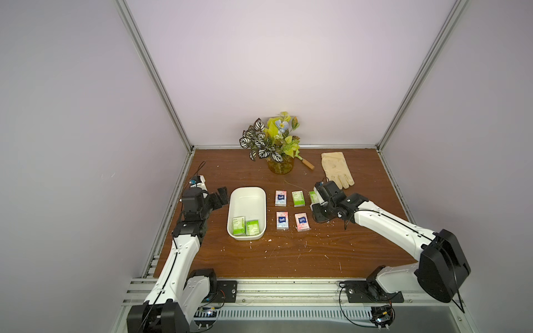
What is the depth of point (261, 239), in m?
0.880
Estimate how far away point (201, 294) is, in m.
0.600
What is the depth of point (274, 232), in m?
0.896
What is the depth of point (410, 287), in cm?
52.9
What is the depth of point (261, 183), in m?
1.087
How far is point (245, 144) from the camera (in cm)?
93.3
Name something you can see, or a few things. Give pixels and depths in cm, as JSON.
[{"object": "artificial plant in glass vase", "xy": [274, 141], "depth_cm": 94.5}, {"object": "wooden handled tool", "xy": [308, 164], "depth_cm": 112.9}]
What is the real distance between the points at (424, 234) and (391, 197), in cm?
62.0
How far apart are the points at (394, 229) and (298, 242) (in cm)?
46.3
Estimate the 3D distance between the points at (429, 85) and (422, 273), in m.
0.847
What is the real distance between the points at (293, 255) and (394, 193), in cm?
61.7
